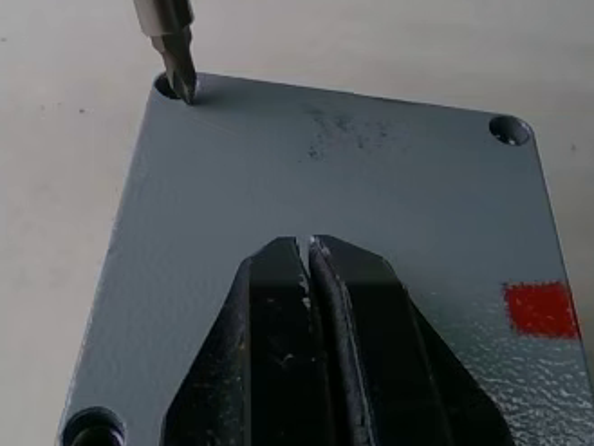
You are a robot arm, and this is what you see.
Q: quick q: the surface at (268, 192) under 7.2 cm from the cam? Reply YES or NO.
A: NO.
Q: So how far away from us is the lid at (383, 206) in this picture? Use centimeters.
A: Roughly 12.0 cm.
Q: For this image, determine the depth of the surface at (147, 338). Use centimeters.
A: Roughly 9.9 cm from the viewpoint.
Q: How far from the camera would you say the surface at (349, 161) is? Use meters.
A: Roughly 0.125 m from the viewpoint.
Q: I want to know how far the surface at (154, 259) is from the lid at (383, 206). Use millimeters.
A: roughly 39 mm
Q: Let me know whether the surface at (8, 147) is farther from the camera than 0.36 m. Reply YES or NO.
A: NO.
